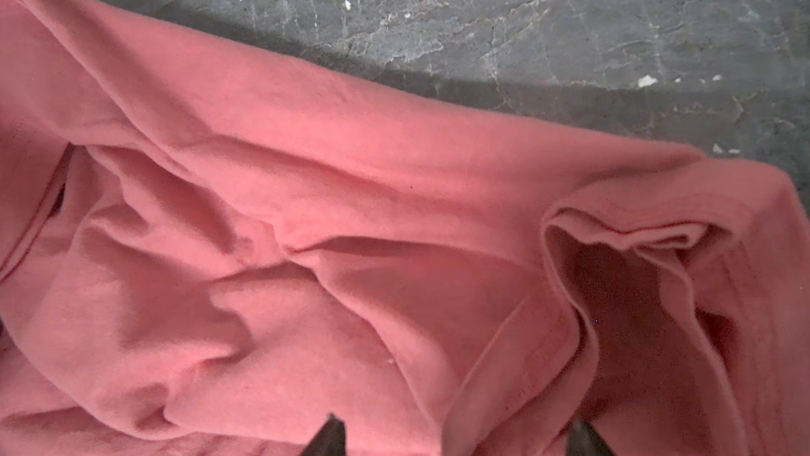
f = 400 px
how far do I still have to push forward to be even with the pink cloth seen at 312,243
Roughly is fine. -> 0.10 m
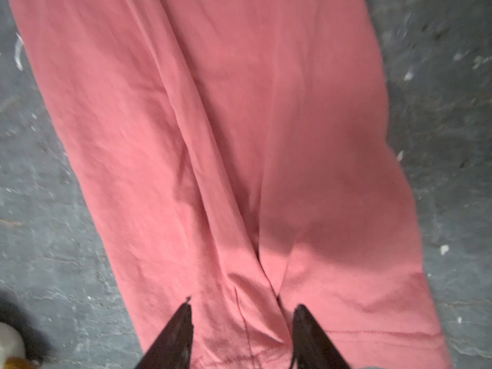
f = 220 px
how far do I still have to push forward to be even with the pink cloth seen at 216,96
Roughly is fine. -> 0.09 m
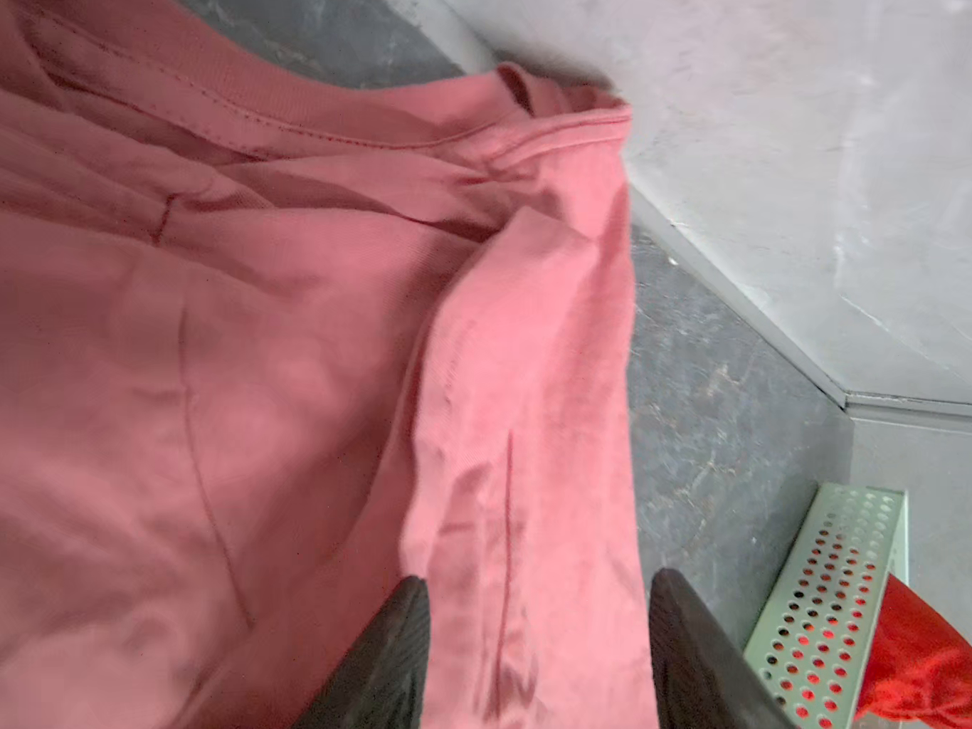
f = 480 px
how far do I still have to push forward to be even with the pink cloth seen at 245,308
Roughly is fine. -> 0.05 m
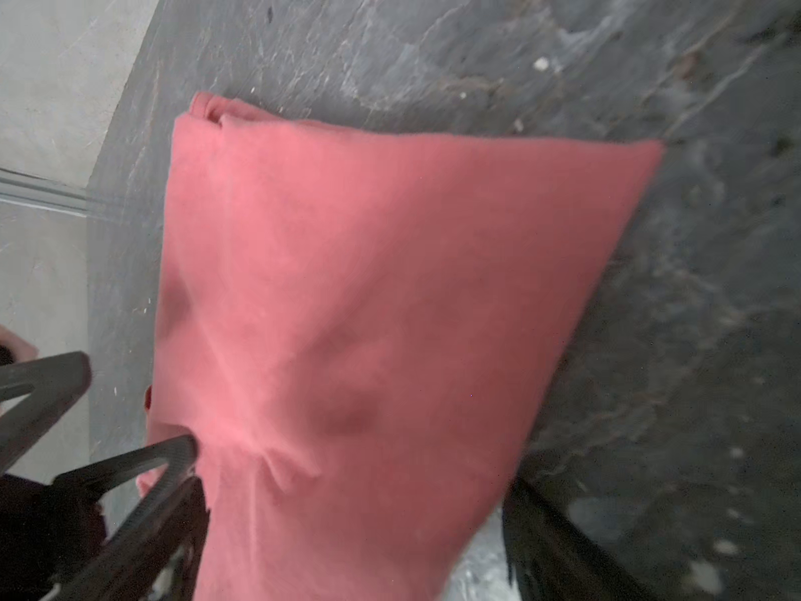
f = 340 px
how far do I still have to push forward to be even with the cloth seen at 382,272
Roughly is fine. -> 0.04 m
